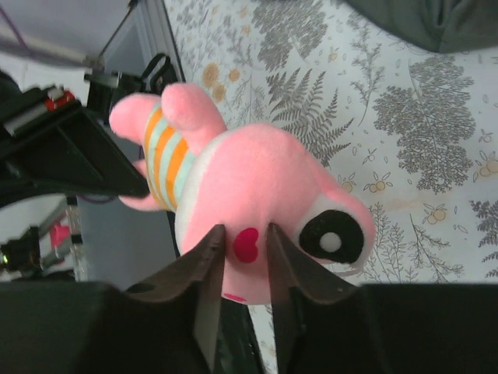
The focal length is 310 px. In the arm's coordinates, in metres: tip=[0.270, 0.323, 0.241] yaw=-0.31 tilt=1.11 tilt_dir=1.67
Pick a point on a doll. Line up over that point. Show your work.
Doll: at (250, 177)
Going straight down, the gripper lands at: (246, 229)
Gap right in the image ≈ 0.002 m
Gap up in the image ≈ 0.026 m
Image right, in the arm's axes = (cos(yaw), sin(yaw)) = (cos(-0.31), sin(-0.31)) = (0.952, -0.305)
Image up, in the arm's axes = (-sin(yaw), cos(yaw)) = (0.305, 0.952)
Move = gap right × image right + gap up × image up = 0.002 × (0.952, -0.305) + 0.026 × (0.305, 0.952) = (0.010, 0.024) m
Goal = tip + move = (0.270, 0.323) + (0.010, 0.024) = (0.280, 0.347) m
Length of the move = √(0.010² + 0.024²) = 0.026 m
Already lined up (within 0.02 m)? 0.026 ≥ 0.02, so no
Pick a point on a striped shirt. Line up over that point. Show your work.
Striped shirt: at (170, 159)
Going straight down, the gripper lands at: (246, 229)
Gap right in the image ≈ -0.066 m
Gap up in the image ≈ 0.043 m
Image right, in the arm's axes = (cos(yaw), sin(yaw)) = (cos(-0.31), sin(-0.31)) = (0.952, -0.305)
Image up, in the arm's axes = (-sin(yaw), cos(yaw)) = (0.305, 0.952)
Move = gap right × image right + gap up × image up = -0.066 × (0.952, -0.305) + 0.043 × (0.305, 0.952) = (-0.050, 0.061) m
Goal = tip + move = (0.270, 0.323) + (-0.050, 0.061) = (0.220, 0.384) m
Length of the move = √((-0.050)² + 0.061²) = 0.079 m
Already lined up (within 0.02 m)? 0.079 ≥ 0.02, so no
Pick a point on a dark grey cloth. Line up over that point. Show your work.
Dark grey cloth: at (445, 26)
Going straight down, the gripper lands at: (246, 229)
Gap right in the image ≈ 0.071 m
Gap up in the image ≈ 0.165 m
Image right, in the arm's axes = (cos(yaw), sin(yaw)) = (cos(-0.31), sin(-0.31)) = (0.952, -0.305)
Image up, in the arm's axes = (-sin(yaw), cos(yaw)) = (0.305, 0.952)
Move = gap right × image right + gap up × image up = 0.071 × (0.952, -0.305) + 0.165 × (0.305, 0.952) = (0.118, 0.135) m
Goal = tip + move = (0.270, 0.323) + (0.118, 0.135) = (0.388, 0.458) m
Length of the move = √(0.118² + 0.135²) = 0.179 m
Already lined up (within 0.02 m)? 0.179 ≥ 0.02, so no
